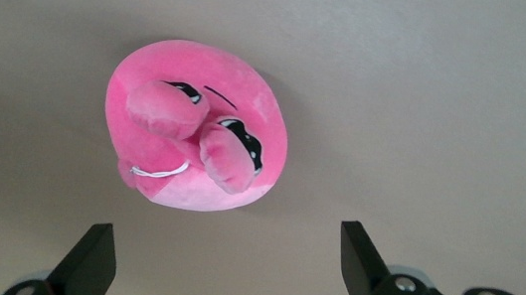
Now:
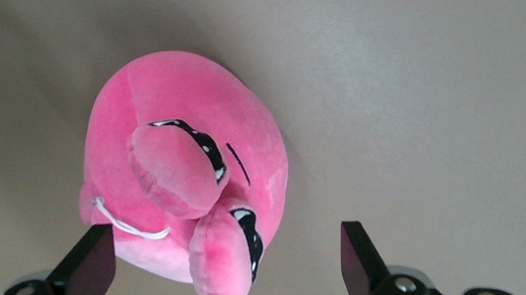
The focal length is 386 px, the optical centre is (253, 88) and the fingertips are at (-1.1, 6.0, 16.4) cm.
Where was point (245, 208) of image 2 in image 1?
[230, 118]
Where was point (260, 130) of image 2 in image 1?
[228, 69]
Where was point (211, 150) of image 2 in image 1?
[185, 87]
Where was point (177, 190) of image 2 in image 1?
[164, 115]
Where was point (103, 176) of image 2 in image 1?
[130, 150]
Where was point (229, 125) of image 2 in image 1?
[201, 73]
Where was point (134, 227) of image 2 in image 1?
[165, 171]
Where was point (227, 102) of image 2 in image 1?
[193, 58]
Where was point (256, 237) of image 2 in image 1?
[248, 136]
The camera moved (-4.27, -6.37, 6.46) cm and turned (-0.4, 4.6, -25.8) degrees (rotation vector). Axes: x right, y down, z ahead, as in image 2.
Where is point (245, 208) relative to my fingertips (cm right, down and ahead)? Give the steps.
Same point in image 1: (230, 118)
Lens distortion: small
Corrected for the turn = (230, 118) rotated by (0.4, -4.6, 25.8) degrees = (189, 96)
Parallax in y = 96 - 208 = -112 px
Pixels from centre = 96 - 88 = 8 px
Depth = (focal length · move down - pixels from centre · move ahead) / parallax = (386 · (-6.37) - 8 · 6.46) / (-112) = (-2458.82 - 51.68) / (-112) = -2510.5 / (-112) = 22.4 cm
Right of the camera = (x - centre x) · depth / focal length = (245 - 253) · 22.4 / 386 = -0.5 cm
Down from the camera = (y - centre y) · depth / focal length = (208 - 88) · 22.4 / 386 = 7.0 cm
Offset = (right, down, depth) - fingertips = (-0.5, 7.0, 22.4) - (-1.1, 6.0, 16.4) = (0.6, 1.0, 6.0) cm
Between the fingers? no
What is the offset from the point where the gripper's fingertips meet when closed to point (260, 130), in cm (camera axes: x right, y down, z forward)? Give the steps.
Same point in image 1: (228, 69)
Lens distortion: small
Corrected for the turn = (228, 69) rotated by (0.4, -4.6, 25.8) degrees = (209, 50)
Parallax in y = 50 - 130 = -80 px
Pixels from centre = 50 - 88 = -38 px
Depth = (focal length · move down - pixels from centre · move ahead) / parallax = (386 · (-6.37) - (-38) · 6.46) / (-80) = (-2458.82 - (-245.48)) / (-80) = -2213.34 / (-80) = 27.7 cm
Right of the camera = (x - centre x) · depth / focal length = (260 - 253) · 27.7 / 386 = 0.5 cm
Down from the camera = (y - centre y) · depth / focal length = (130 - 88) · 27.7 / 386 = 3.0 cm
Offset = (right, down, depth) - fingertips = (0.5, 3.0, 27.7) - (-1.1, 6.0, 16.4) = (1.6, -3.0, 11.3) cm
Between the fingers? no
